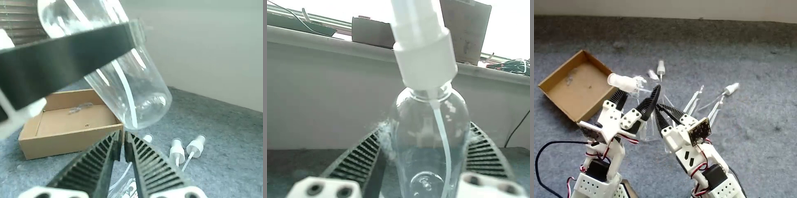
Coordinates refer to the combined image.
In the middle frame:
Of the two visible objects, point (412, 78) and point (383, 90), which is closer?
point (412, 78)

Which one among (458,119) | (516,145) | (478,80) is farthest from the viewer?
(516,145)

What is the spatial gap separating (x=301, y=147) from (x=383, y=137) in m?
0.413

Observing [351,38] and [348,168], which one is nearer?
[348,168]

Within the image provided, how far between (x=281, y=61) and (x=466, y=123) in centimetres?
41.7

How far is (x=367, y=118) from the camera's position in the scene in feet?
1.587

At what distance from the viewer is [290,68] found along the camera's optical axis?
1.318 ft

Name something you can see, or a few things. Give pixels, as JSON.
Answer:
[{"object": "clear bottle", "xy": [415, 139]}]

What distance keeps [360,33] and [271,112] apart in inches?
10.27

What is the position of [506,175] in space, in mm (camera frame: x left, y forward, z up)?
(-42, 72, -30)

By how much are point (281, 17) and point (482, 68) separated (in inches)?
19.89

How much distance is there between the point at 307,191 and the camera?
0.073 meters

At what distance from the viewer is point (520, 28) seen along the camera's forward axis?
107.1 cm

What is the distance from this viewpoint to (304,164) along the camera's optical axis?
0.395 meters

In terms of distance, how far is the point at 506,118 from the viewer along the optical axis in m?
0.645

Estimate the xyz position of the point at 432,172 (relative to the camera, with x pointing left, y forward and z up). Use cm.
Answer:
(-2.0, 10.9, -4.3)

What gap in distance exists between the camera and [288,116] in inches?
16.63

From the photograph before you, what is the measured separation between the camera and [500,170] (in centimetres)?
7.5
